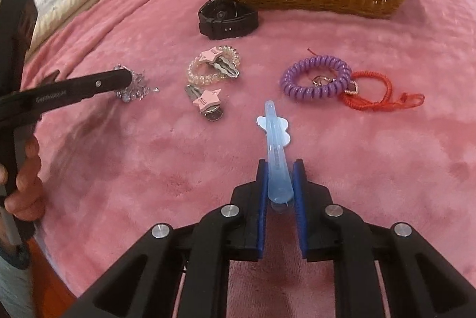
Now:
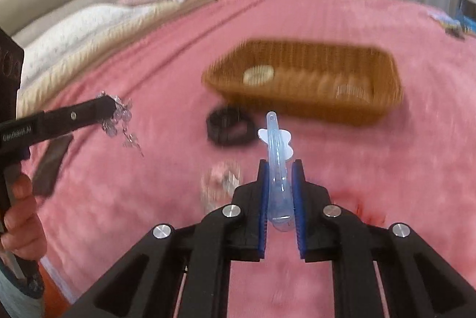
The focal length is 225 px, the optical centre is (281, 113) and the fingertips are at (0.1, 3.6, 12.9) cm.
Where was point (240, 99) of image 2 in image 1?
out of view
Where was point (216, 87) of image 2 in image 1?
out of view
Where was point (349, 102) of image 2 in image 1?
out of view
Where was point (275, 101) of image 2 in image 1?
out of view
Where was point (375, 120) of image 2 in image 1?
[391, 9]
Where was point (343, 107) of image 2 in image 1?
out of view
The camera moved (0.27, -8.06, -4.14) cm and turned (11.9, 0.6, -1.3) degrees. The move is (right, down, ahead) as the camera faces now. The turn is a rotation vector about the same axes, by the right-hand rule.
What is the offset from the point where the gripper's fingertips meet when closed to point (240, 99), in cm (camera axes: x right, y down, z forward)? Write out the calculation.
Same point in image 1: out of view, so can't triangulate
Depth ≈ 31.9 cm
Right of the camera = (x - centre x) · depth / focal length = (240 - 281) · 31.9 / 225 = -5.8 cm
Down from the camera = (y - centre y) · depth / focal length = (99 - 113) · 31.9 / 225 = -2.0 cm
From the fingertips = (right, down, depth) - fingertips = (-5.8, -2.0, 31.9) - (0.1, 3.6, 12.9) = (-5.9, -5.6, 19.0) cm
Would closing now pinch that exact spot? no
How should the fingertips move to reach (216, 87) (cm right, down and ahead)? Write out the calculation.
Same point in image 1: out of view, so can't triangulate
Depth ≈ 30.5 cm
Right of the camera ≈ -9.1 cm
Down from the camera ≈ -3.7 cm
From the fingertips = (right, down, depth) - fingertips = (-9.1, -3.7, 30.5) - (0.1, 3.6, 12.9) = (-9.2, -7.3, 17.6) cm
Would closing now pinch that exact spot? no
